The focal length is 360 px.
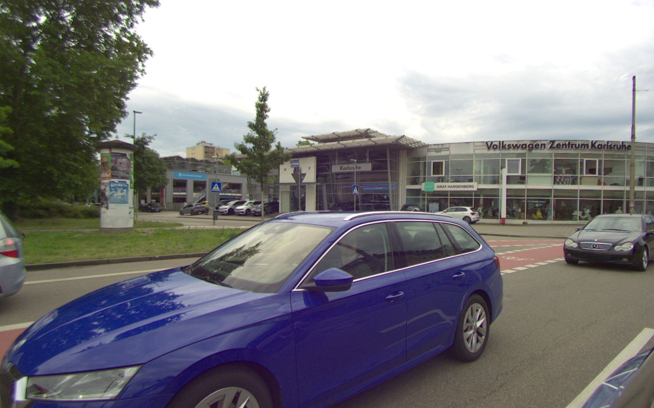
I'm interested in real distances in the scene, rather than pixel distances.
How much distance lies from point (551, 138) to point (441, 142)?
9134 mm

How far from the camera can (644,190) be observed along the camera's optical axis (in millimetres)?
33809

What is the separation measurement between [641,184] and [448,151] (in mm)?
16774

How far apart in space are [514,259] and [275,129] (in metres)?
11.3

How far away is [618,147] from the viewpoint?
31822mm

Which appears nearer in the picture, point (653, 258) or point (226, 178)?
point (653, 258)

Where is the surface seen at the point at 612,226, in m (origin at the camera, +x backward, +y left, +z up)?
(-11.07, -8.70, -0.65)

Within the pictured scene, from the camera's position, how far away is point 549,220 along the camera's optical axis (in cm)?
3189

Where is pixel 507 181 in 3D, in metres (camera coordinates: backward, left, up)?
(-30.34, -15.15, 1.82)

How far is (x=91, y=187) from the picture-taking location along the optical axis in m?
22.3

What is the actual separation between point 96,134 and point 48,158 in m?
4.82

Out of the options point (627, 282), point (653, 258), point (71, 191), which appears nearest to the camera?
point (627, 282)

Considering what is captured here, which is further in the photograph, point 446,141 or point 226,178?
point 226,178

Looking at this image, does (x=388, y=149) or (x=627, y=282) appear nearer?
(x=627, y=282)

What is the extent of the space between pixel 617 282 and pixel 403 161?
30.2 m

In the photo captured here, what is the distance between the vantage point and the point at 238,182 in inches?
3098

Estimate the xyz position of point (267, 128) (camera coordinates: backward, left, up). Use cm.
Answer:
(-1681, 278, 338)

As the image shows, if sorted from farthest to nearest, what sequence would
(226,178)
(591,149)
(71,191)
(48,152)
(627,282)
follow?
1. (226,178)
2. (591,149)
3. (48,152)
4. (71,191)
5. (627,282)

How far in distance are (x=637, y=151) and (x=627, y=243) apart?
29415mm

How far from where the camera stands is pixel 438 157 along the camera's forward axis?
118 ft

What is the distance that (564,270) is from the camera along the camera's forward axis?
8.84m

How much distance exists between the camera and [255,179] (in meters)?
16.6

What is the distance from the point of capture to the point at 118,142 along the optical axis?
657 inches
